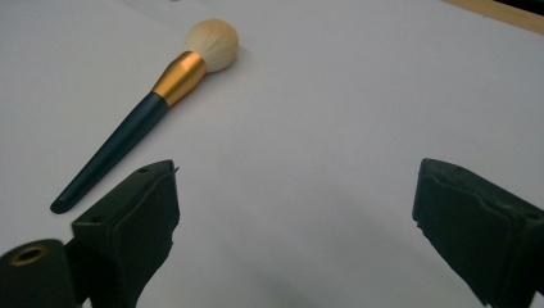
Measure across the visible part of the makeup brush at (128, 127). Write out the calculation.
Physical span ≈ 18.2 cm
Endpoints: (51, 205), (230, 26)
Span in the image = √((230 - 51)² + (205 - 26)²) = 253 px
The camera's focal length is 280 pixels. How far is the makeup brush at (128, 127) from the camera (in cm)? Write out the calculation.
Distance = focal length × physical span / span in the image = 280 × 18.2 / 253 = 20.1 cm
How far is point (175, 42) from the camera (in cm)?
26.9
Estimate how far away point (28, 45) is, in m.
0.259
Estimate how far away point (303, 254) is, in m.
0.160
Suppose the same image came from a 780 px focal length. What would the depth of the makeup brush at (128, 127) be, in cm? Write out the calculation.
Distance = focal length × physical span / span in the image = 780 × 18.2 / 253 = 56.1 cm
